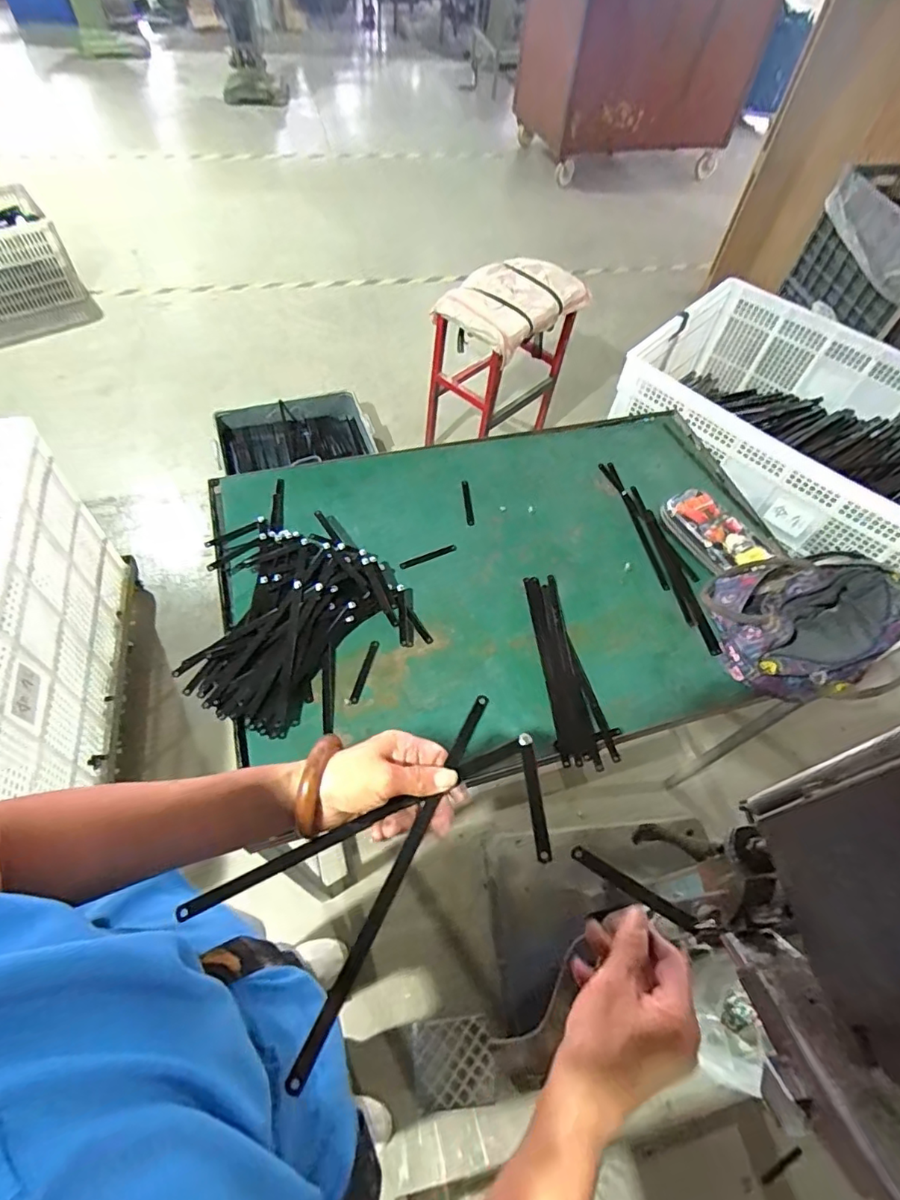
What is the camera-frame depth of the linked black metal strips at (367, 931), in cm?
42.5
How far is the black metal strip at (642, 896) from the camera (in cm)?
43.2
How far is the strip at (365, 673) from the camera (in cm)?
80.4
